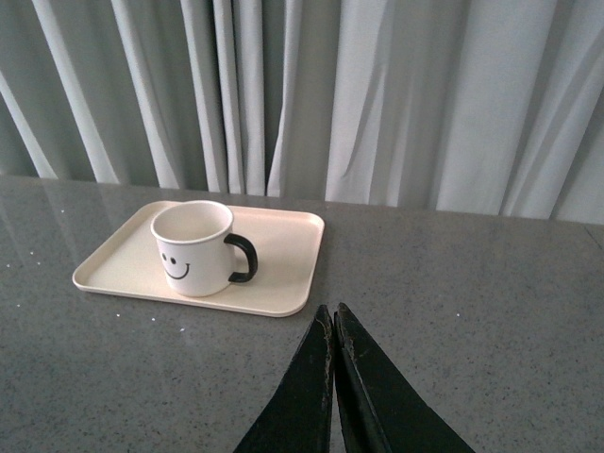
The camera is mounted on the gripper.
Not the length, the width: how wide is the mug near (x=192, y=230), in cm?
9.0 centimetres.
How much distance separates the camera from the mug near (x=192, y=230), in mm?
491 millimetres.
